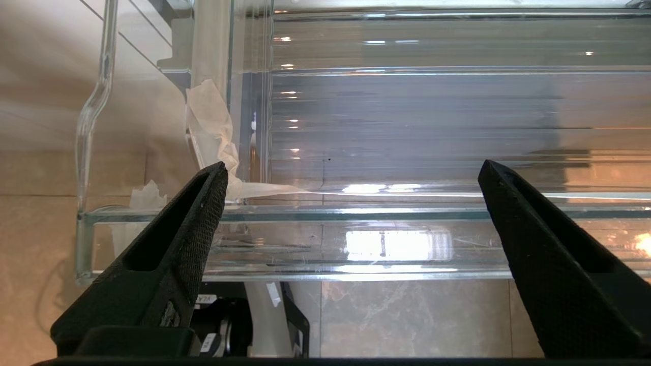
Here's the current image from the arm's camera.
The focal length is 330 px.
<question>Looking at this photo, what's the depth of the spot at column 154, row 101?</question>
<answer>Around 60.1 centimeters.</answer>
